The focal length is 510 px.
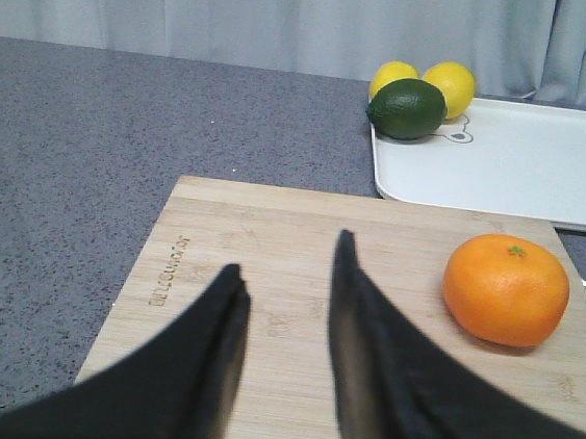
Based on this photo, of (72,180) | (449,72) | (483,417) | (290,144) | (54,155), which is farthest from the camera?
(449,72)

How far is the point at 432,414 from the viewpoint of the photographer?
6.9 cm

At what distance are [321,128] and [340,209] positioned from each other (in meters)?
0.186

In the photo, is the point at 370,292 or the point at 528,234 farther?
the point at 528,234

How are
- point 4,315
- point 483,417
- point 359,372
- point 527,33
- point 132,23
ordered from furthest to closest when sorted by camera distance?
point 132,23, point 527,33, point 4,315, point 359,372, point 483,417

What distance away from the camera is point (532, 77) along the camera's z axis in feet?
2.268

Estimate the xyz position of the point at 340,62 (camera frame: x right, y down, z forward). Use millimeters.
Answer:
(68, -223, 714)

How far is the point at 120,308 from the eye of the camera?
33.0cm

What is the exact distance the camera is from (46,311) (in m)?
0.345

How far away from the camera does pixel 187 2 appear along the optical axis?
26.64 inches

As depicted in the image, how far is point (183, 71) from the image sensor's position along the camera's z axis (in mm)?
698

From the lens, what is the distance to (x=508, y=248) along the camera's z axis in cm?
32.6

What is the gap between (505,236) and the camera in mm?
340

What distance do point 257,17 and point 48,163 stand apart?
0.349 metres

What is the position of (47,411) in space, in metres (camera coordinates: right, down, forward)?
(-0.029, 0.023, 0.063)

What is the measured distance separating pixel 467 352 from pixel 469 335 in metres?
0.015

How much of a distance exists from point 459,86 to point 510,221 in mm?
216

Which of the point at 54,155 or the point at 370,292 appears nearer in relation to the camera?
the point at 370,292

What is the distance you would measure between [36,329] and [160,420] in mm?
311

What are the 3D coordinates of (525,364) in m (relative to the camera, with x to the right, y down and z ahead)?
(0.145, 0.090, 0.325)

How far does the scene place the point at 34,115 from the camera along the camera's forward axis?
556 millimetres

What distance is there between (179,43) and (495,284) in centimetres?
57.2
